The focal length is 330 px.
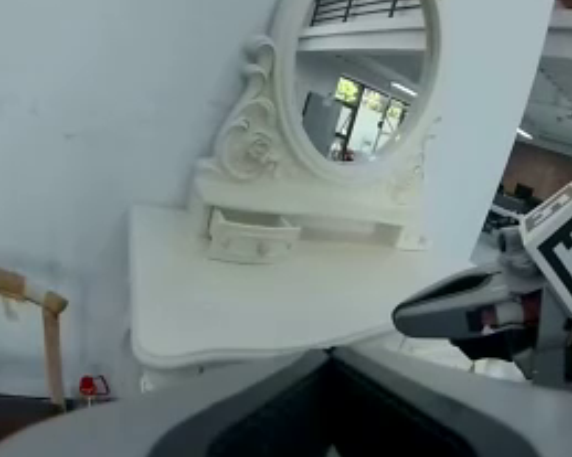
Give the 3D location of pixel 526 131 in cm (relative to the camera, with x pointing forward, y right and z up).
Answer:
(477.2, 417.5, 163.6)

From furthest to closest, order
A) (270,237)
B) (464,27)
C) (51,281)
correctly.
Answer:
(464,27) → (51,281) → (270,237)

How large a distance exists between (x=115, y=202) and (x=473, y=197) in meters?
1.385

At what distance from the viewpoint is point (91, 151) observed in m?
0.708

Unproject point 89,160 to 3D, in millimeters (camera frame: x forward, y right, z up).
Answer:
(715, -460, 151)

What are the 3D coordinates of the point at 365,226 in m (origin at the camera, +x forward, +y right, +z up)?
(0.994, 0.242, 0.005)

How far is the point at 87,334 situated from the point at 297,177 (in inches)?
29.74

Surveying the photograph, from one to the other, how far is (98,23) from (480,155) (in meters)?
1.419

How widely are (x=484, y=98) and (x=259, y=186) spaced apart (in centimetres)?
100.7

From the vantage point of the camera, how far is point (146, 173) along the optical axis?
781 millimetres

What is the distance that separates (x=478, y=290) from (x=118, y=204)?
0.792m

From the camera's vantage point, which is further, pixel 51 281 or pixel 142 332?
pixel 51 281

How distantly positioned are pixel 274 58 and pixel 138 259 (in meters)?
0.520

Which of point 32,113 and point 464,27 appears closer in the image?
point 32,113

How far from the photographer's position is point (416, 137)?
103.1 centimetres

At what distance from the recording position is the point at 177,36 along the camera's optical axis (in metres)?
0.671

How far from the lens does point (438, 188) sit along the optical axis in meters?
1.221

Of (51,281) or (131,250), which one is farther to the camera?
(51,281)

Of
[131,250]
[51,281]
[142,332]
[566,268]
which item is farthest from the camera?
[51,281]

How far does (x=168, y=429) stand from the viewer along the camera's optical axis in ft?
0.227

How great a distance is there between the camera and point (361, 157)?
1.012 m

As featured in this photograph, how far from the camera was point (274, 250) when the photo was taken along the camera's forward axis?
697 millimetres

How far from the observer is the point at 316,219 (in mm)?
893
